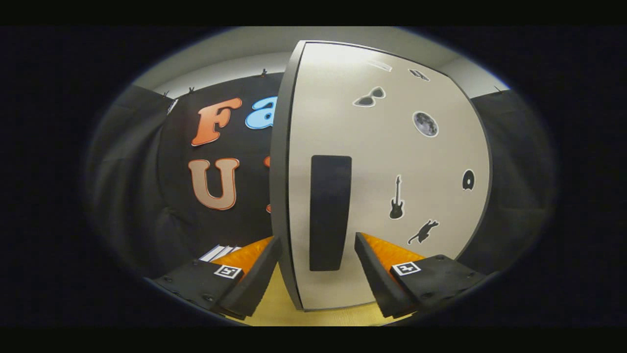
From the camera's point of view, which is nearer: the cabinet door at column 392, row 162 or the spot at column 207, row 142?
cabinet door at column 392, row 162
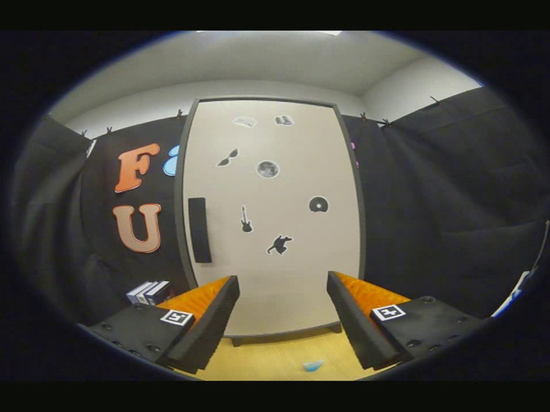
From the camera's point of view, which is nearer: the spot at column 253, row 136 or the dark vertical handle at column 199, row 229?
dark vertical handle at column 199, row 229
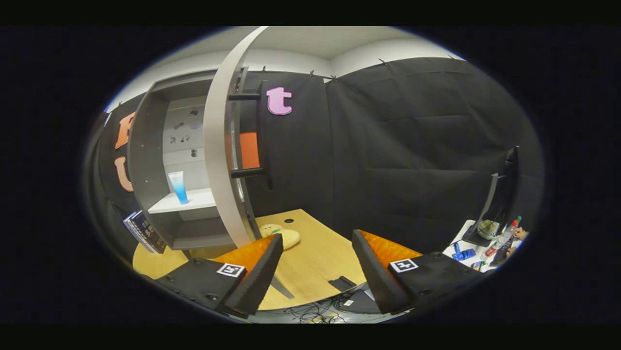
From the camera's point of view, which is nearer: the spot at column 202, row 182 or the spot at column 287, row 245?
spot at column 287, row 245
